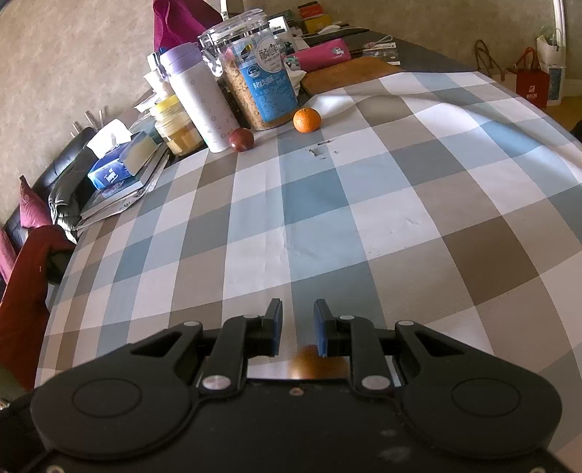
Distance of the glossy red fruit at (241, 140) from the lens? Approx. 36.1 centimeters
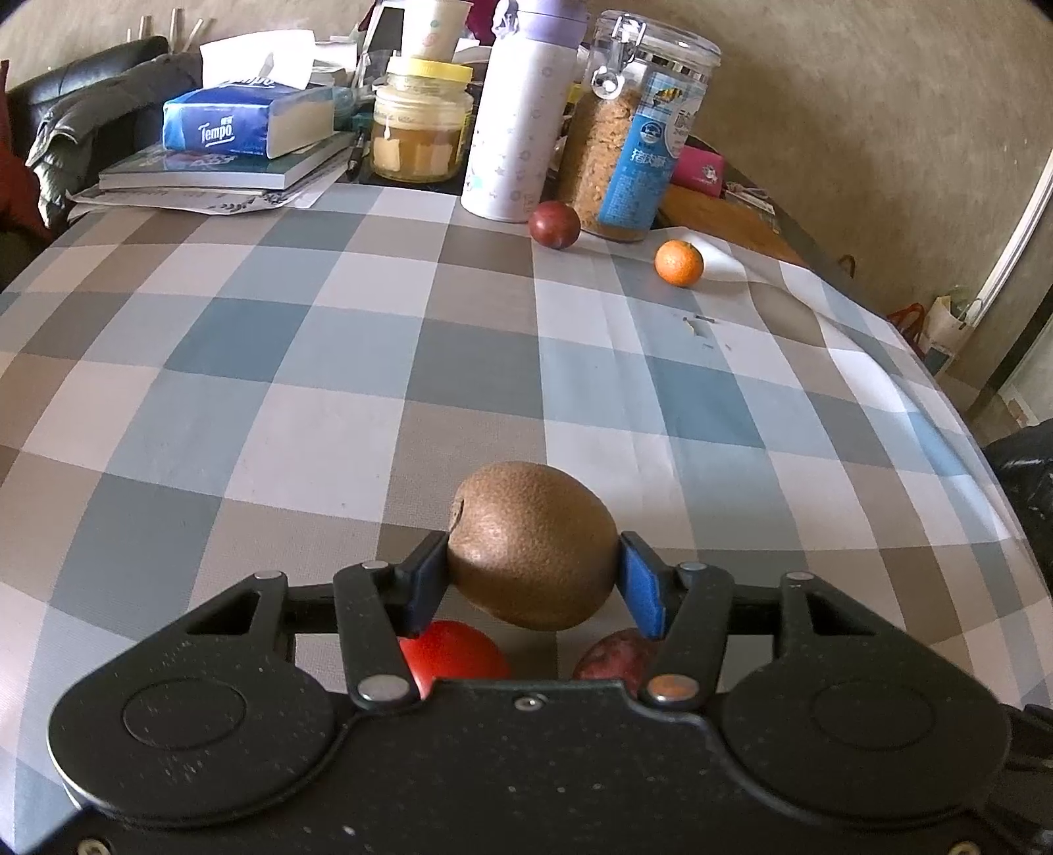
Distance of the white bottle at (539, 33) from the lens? Approx. 25.5 centimeters
